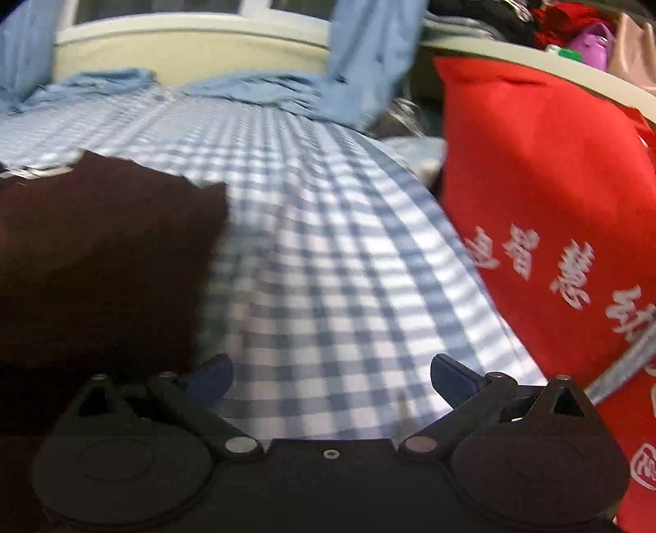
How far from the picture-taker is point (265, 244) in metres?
0.25

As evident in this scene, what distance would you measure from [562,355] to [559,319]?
32 millimetres

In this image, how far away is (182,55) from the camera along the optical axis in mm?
756

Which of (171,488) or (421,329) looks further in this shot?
(421,329)

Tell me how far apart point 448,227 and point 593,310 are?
0.20m

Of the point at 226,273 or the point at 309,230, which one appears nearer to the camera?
the point at 226,273

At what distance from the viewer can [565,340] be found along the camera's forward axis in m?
0.20

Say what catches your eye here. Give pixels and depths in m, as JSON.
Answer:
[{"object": "cream bed board", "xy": [185, 48], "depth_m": 0.743}, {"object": "bare sheet", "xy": [348, 253], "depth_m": 0.303}]

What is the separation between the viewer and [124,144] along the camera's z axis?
38.4 cm

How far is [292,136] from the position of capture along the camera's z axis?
0.55 metres

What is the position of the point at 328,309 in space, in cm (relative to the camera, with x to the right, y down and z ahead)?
(-0.3, 2.0, 24.1)

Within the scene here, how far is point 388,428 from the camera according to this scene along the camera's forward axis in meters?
0.17

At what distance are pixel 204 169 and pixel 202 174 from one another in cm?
1.9

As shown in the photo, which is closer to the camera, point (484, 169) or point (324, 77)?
point (484, 169)

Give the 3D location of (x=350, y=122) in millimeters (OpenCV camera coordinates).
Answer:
(50, -442, 763)

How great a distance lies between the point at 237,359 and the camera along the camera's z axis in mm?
182

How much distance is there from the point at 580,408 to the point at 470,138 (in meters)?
0.32

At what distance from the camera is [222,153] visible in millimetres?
423
